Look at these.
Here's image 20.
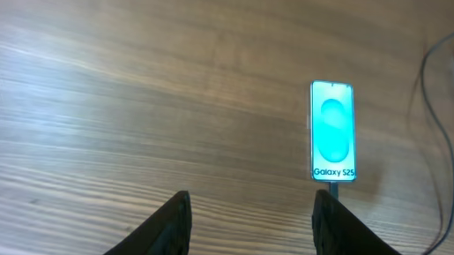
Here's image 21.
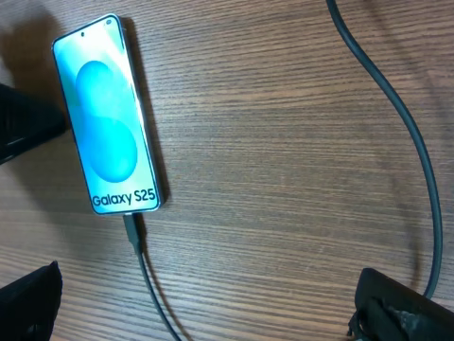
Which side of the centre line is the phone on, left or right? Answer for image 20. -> Right
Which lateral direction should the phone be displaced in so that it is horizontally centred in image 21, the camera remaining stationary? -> Right
